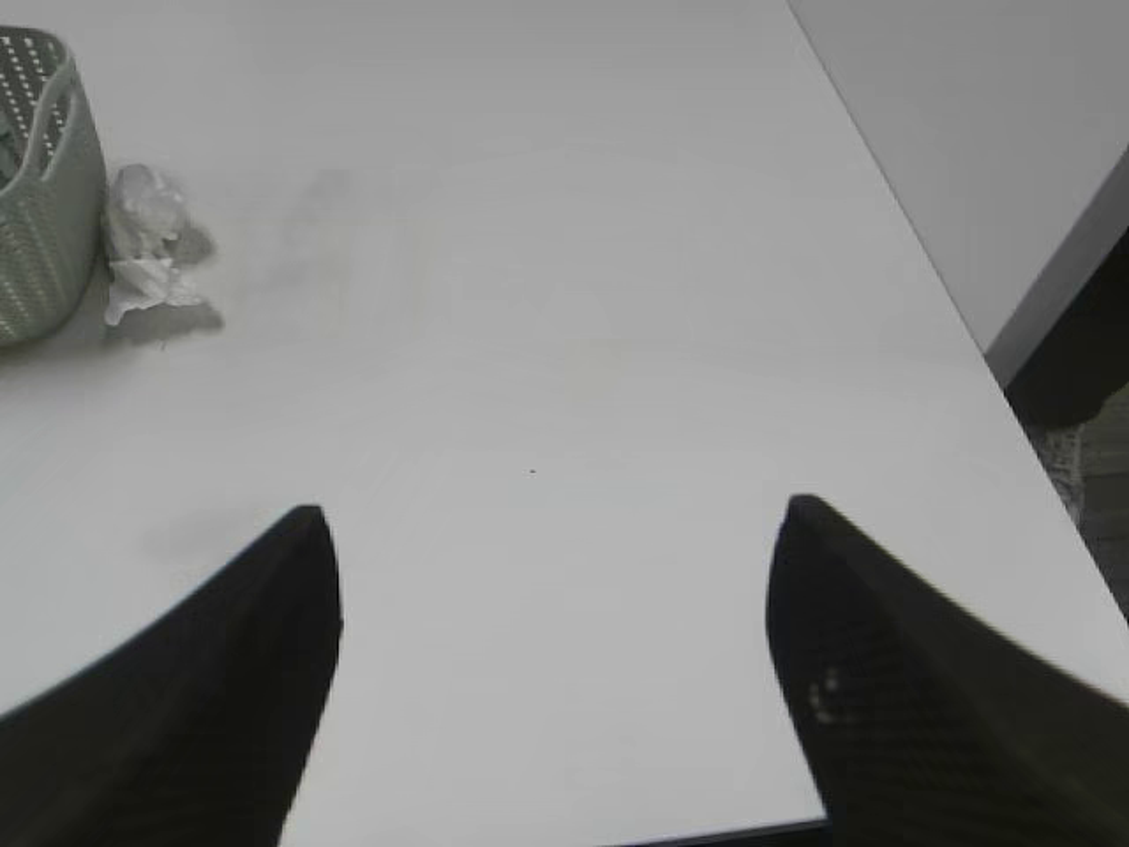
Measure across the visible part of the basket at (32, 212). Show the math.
Actual size ≈ 13.9 cm
Edge pixels: (53, 36), (53, 330)
Size in pixels = 330 − 36 = 294 px
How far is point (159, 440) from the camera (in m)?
0.39
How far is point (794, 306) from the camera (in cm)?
46.9
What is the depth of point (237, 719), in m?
0.08
